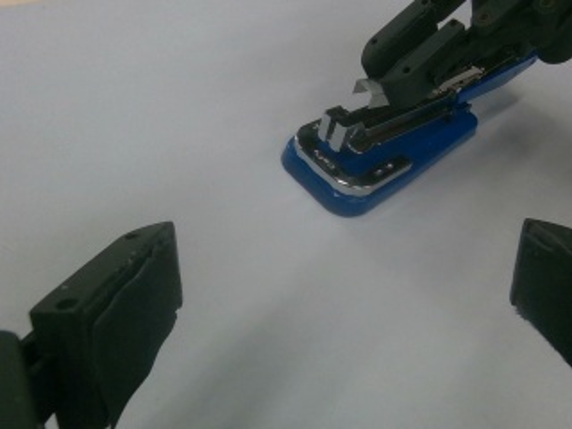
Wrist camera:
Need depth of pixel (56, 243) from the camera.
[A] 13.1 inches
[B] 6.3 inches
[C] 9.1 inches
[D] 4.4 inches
[B] 6.3 inches
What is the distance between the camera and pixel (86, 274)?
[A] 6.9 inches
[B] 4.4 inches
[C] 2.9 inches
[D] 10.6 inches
[C] 2.9 inches
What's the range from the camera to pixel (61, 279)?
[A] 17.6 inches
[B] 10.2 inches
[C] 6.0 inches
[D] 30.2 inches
[C] 6.0 inches
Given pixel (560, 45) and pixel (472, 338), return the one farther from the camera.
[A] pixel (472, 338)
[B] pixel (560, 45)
[B] pixel (560, 45)
